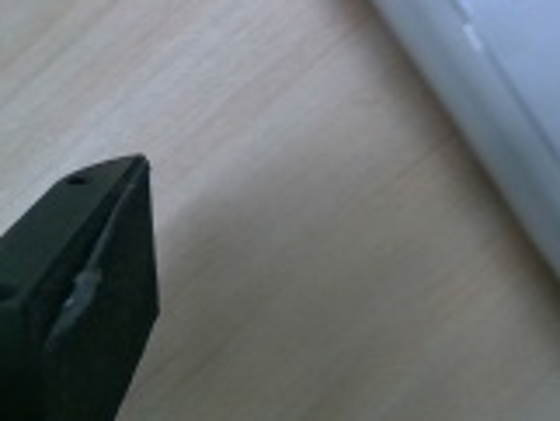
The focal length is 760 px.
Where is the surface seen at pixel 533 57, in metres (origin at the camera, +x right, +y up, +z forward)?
(0.038, 0.023, 0.110)

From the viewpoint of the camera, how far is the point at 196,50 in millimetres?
133

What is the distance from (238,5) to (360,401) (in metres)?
0.073

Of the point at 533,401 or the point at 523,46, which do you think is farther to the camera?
the point at 533,401

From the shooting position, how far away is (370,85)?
5.28 inches

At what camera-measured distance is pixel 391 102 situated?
13.4 cm

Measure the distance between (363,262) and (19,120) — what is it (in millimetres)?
64

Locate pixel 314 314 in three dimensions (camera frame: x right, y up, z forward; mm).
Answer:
(6, -18, 133)

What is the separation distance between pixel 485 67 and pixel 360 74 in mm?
28

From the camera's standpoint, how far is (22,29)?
0.433 feet

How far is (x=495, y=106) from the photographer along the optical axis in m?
0.113

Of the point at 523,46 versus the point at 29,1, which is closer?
the point at 523,46

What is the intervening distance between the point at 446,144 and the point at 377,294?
3.0 cm

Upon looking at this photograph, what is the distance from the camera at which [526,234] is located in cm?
13.5

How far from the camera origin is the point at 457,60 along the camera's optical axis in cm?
11.5

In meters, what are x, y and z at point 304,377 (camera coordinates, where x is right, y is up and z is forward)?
(0.004, -0.029, 0.133)

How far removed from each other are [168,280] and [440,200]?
50mm

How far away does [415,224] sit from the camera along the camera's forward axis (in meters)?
0.134

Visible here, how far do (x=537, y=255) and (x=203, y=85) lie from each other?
67 mm

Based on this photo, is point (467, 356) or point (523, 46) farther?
point (467, 356)

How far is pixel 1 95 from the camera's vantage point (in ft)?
0.432
